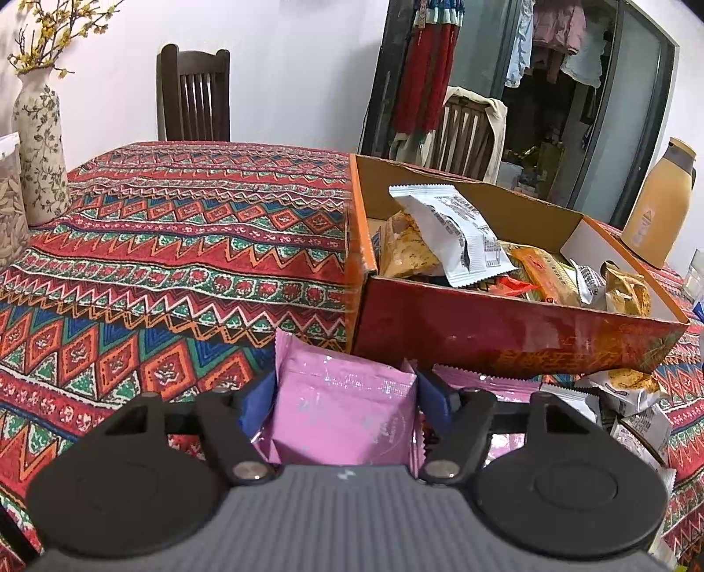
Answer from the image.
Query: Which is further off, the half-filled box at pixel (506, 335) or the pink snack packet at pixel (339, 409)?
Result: half-filled box
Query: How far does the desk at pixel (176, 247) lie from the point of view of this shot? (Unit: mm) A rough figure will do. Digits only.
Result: 263
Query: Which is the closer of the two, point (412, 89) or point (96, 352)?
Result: point (96, 352)
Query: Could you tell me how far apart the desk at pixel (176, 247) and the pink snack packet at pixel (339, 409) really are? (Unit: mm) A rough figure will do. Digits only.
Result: 222
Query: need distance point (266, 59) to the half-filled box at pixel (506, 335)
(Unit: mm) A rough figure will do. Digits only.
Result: 1747
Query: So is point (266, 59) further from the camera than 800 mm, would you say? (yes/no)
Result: Yes
